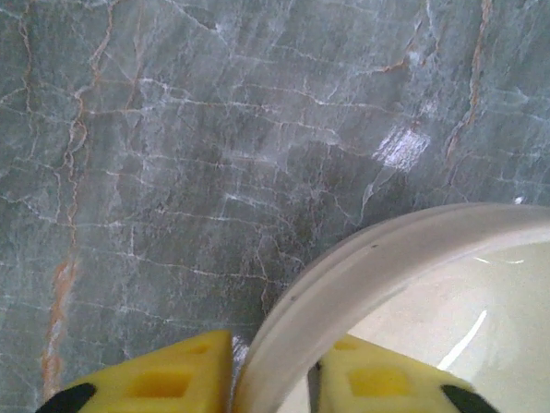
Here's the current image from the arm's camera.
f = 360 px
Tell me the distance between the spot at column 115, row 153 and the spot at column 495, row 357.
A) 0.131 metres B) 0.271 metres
A) 0.131 metres

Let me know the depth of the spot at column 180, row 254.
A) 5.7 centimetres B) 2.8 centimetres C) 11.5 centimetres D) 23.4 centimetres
C) 11.5 centimetres

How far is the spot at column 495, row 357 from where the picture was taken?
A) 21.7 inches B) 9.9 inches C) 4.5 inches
C) 4.5 inches

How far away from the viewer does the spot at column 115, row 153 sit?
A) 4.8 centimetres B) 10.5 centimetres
B) 10.5 centimetres

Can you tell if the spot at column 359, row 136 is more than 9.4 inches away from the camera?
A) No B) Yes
A) No

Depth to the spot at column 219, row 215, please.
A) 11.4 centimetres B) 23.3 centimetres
A) 11.4 centimetres

